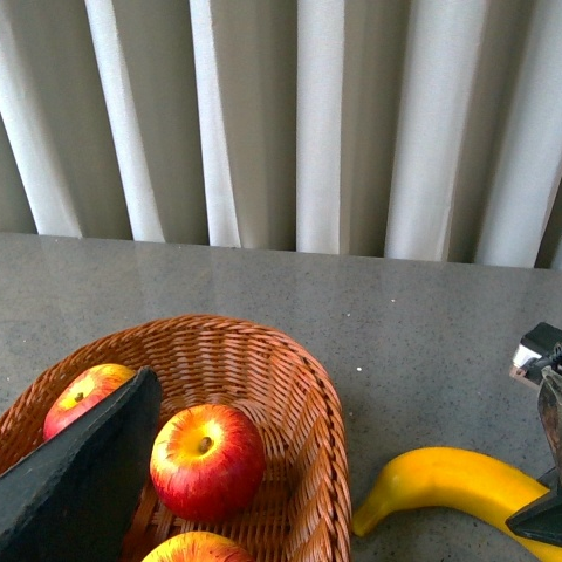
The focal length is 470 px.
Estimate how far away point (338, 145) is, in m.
0.575
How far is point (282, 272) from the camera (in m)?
0.634
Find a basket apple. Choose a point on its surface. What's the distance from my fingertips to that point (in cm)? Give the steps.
Where the fingertips would meet: at (343, 384), depth ~ 10.2 cm
Basket apple: at (207, 463), depth ~ 27.4 cm
Ahead = object depth - fingertip depth = 27.4 - 10.2 = 17.2 cm
Right of the fingertips ~ -6.5 cm
Down from the fingertips ~ 8.3 cm
Total distance = sqrt(ahead**2 + right**2 + down**2) = sqrt(17.2**2 + (-6.5)**2 + 8.3**2) = 20.2 cm
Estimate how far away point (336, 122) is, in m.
0.560
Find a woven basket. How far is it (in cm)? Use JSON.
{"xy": [218, 360], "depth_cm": 41.5}
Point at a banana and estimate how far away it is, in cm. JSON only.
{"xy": [471, 482], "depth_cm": 32.3}
